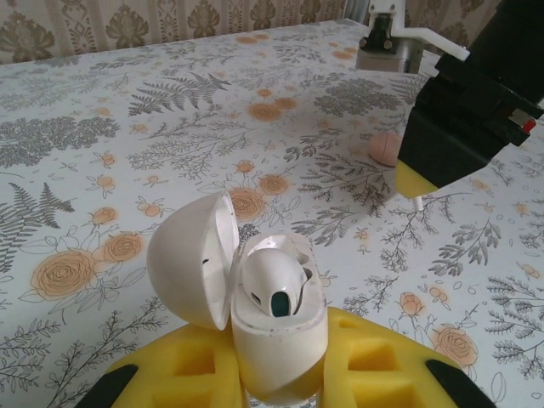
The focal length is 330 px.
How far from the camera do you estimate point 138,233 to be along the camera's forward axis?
26.6 cm

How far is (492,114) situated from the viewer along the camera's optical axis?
192 millimetres

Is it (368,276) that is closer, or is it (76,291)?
(76,291)

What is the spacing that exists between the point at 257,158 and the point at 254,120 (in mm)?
79

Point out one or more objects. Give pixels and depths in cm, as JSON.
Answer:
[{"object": "white charging case", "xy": [280, 336], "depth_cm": 5.9}]

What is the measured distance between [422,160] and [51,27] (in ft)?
1.719

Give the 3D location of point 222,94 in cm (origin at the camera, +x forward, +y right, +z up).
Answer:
(45.0, -7.2, 15.0)

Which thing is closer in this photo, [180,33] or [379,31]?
[379,31]

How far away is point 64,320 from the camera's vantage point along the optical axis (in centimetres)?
20.9

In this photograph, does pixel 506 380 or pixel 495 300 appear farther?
pixel 495 300

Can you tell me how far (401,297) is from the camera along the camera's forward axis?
25.0 cm

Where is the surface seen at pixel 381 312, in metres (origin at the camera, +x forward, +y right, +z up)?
(0.239, 0.077, -0.078)

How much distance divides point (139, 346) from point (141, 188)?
0.149 meters

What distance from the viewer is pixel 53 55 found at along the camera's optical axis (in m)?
0.480

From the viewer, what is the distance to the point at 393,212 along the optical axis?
1.044 feet

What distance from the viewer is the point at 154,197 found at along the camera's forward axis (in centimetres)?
29.7

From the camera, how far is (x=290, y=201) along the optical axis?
313 millimetres

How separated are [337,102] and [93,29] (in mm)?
382
